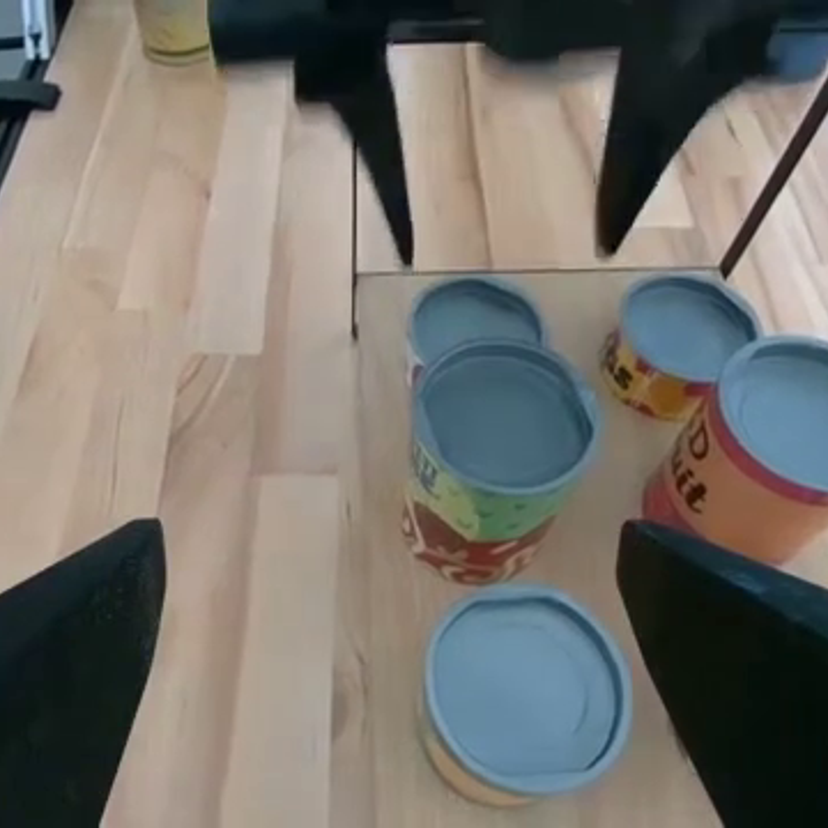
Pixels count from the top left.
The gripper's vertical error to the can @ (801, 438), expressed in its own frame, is 1.6 inches down.
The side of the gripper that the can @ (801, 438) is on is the right.
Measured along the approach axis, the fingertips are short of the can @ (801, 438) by 5.5 inches.
